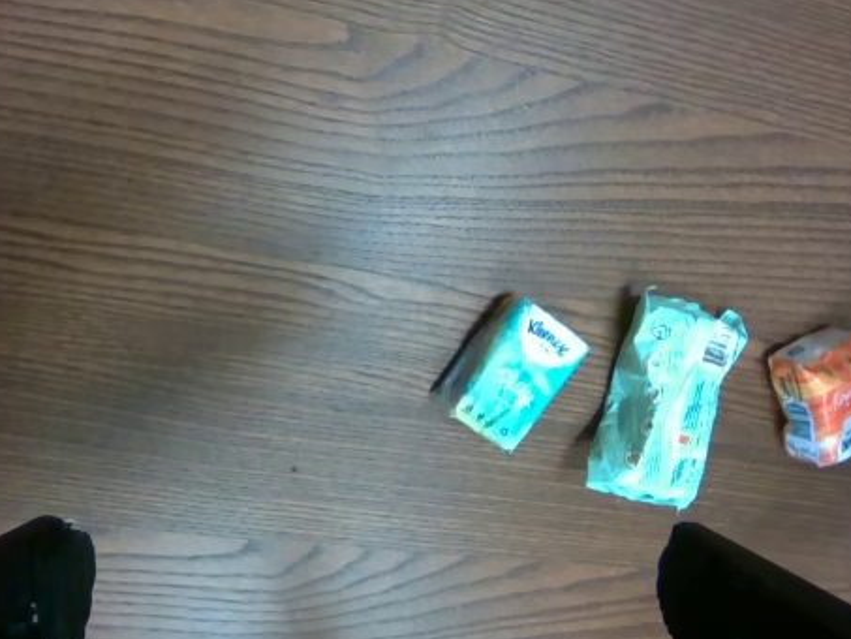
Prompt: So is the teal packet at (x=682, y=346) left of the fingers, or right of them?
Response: right

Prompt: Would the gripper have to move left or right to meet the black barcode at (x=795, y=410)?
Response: right

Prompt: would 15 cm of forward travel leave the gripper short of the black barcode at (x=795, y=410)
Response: yes

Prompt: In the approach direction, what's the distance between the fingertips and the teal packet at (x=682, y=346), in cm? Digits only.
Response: 23.3

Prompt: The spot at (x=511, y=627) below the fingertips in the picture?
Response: yes

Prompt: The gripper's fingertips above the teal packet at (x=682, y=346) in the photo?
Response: no

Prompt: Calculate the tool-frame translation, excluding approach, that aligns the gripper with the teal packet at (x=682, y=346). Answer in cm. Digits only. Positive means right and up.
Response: 17.6, -8.7

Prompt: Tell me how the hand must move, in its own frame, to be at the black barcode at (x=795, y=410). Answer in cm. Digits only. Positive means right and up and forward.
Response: 26.5, -13.9, 24.6

